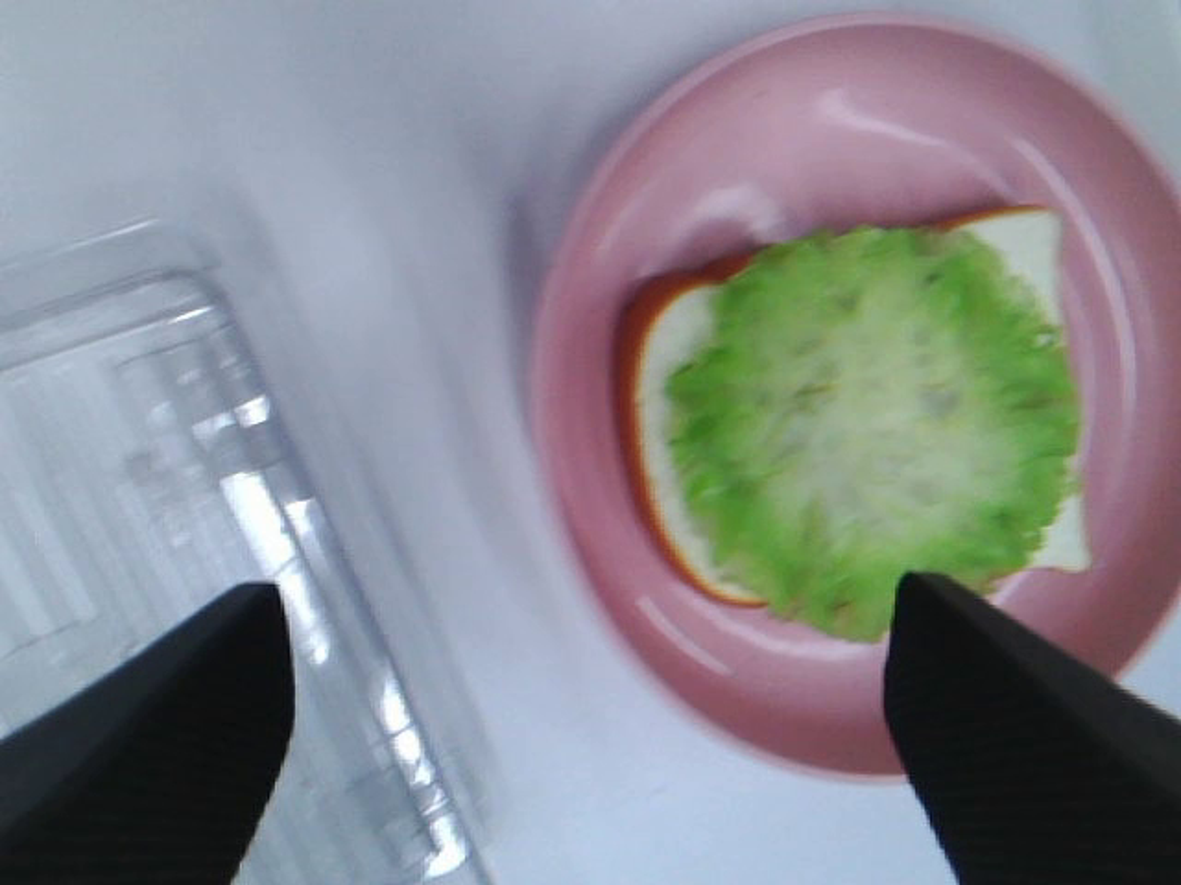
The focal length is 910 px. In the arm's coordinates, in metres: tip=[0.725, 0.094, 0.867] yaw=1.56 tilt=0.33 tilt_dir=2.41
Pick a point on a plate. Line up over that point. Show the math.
Plate: at (842, 120)
Spot straight below the gripper: (471, 457)
Gap right in the picture ≈ 0.104 m
Gap up in the picture ≈ 0.095 m
Picture right, in the arm's axes = (cos(yaw), sin(yaw)) = (cos(1.56), sin(1.56)) = (0.011, 1.000)
Picture up, in the arm's axes = (-sin(yaw), cos(yaw)) = (-1.000, 0.011)
Move = gap right · picture right + gap up · picture up = 0.104 · (0.011, 1.000) + 0.095 · (-1.000, 0.011) = (-0.094, 0.105) m
Goal = tip + move = (0.725, 0.094) + (-0.094, 0.105) = (0.631, 0.199) m
Distance to move = √((-0.094)² + 0.105²) = 0.141 m
Lined up to begin with (within 0.02 m)? 0.141 ≥ 0.02, so no
